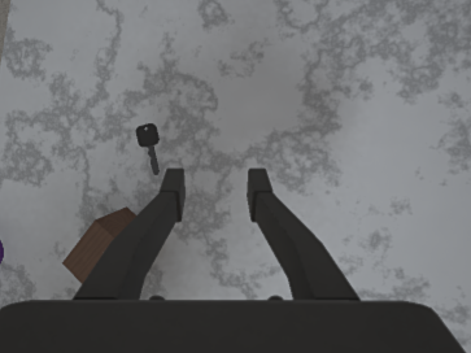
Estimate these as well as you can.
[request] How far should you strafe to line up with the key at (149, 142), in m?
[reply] Left: 0.065 metres
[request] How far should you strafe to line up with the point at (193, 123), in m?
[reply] Left: 0.021 metres
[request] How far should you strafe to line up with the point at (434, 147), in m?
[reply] Right: 0.175 metres
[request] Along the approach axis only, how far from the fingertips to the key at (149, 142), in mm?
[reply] 106 millimetres
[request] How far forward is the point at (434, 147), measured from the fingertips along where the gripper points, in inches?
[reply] 2.4 inches
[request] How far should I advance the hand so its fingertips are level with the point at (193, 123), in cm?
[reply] 10.8 centimetres
